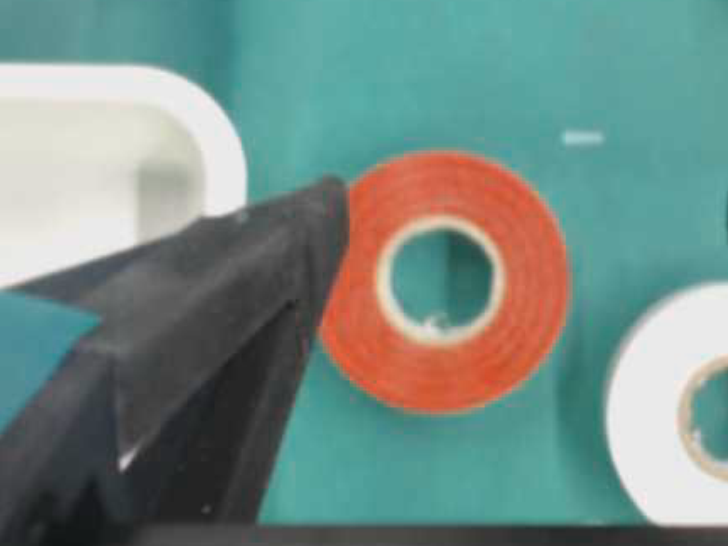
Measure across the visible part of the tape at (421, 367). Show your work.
True span ≈ 7.5 cm
Edges: (424, 412), (478, 157)
Span in pixels = √((478 - 424)² + (412 - 157)²) = 261 px
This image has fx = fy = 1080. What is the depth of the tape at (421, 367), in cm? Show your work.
Depth = focal length × true span / span in pixels = 1080 × 7.5 / 261 = 31.0 cm
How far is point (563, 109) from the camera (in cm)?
33.4
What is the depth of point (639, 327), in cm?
31.6
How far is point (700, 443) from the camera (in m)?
0.316
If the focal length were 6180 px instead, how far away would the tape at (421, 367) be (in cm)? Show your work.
Depth = focal length × true span / span in pixels = 6180 × 7.5 / 261 = 177.6 cm
